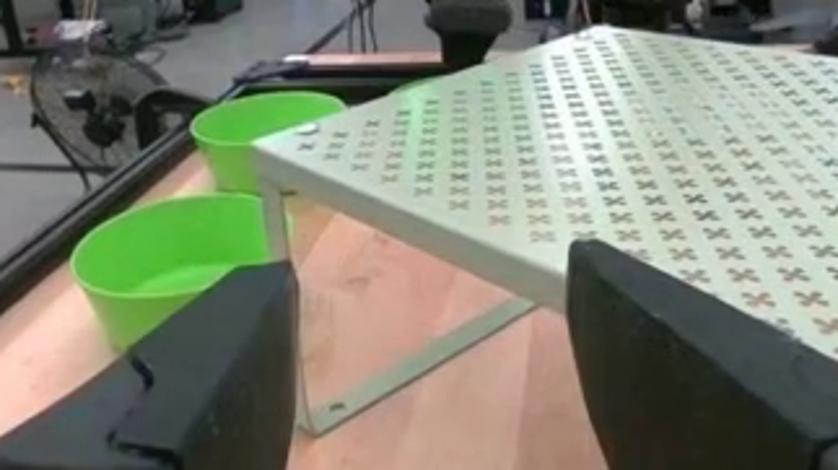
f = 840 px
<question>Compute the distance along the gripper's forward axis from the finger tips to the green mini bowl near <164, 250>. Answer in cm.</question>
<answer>It's 33.8cm.</answer>
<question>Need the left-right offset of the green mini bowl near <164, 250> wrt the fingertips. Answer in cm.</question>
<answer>Around 11.7cm left.</answer>
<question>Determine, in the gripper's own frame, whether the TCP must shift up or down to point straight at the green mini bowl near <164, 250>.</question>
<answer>The gripper should go down.</answer>
